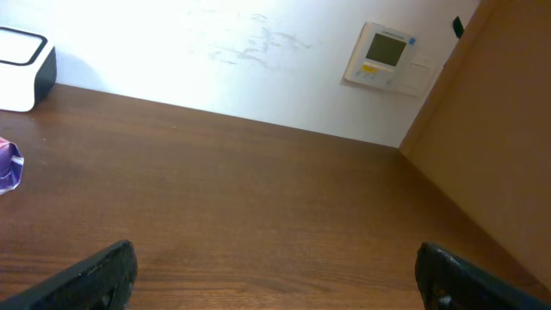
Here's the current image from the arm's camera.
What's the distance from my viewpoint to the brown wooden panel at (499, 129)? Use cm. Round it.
Roughly 53 cm from the viewpoint.
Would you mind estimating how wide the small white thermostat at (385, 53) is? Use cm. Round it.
I'd say 12 cm.
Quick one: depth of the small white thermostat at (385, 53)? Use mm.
Somewhere near 627 mm.
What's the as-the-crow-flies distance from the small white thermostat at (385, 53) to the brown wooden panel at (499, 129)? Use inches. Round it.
I'd say 11 in.
